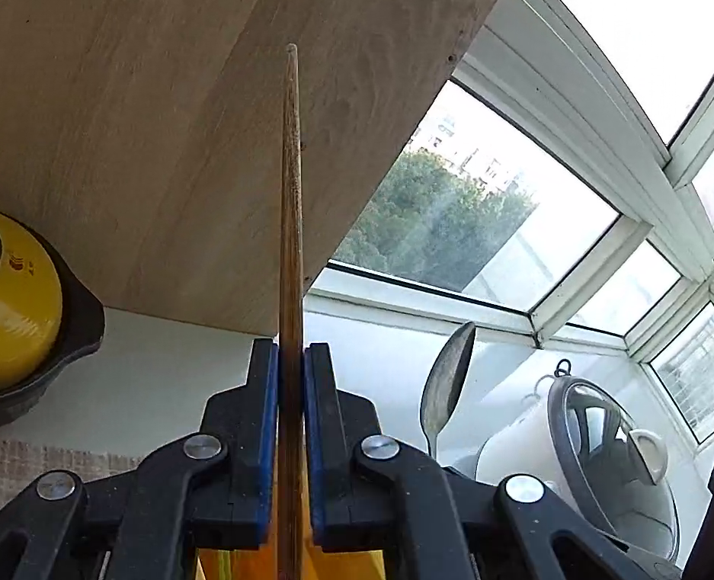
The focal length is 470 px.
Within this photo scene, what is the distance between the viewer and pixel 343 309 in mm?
608

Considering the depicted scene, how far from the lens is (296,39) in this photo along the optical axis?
28.9cm

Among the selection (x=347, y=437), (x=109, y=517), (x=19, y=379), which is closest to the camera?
(x=109, y=517)

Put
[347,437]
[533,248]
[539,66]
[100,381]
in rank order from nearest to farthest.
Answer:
1. [347,437]
2. [100,381]
3. [539,66]
4. [533,248]

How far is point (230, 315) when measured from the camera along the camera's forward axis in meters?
0.451

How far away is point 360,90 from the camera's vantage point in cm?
33.8

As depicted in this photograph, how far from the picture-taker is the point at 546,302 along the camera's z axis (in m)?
0.918

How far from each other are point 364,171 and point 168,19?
20.6 cm

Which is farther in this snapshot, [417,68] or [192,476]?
[417,68]

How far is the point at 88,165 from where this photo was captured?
0.289 metres

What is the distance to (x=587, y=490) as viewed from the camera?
357mm

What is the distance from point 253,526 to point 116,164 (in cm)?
30.8

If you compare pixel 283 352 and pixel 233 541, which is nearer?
pixel 233 541

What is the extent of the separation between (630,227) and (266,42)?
78.6 cm

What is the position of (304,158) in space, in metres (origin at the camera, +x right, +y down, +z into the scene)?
(-0.041, -0.104, 0.360)

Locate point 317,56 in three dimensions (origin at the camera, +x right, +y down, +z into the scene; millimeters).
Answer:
(-25, -166, 304)

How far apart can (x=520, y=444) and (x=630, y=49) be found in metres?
0.556

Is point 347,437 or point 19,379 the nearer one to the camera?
point 347,437

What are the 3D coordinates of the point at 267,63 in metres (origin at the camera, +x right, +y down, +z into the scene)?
(-0.059, -0.156, 0.294)

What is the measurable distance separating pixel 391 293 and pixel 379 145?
320 mm

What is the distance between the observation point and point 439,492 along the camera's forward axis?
0.227 feet

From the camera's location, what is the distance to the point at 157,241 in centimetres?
35.9

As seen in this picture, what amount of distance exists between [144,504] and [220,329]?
412mm
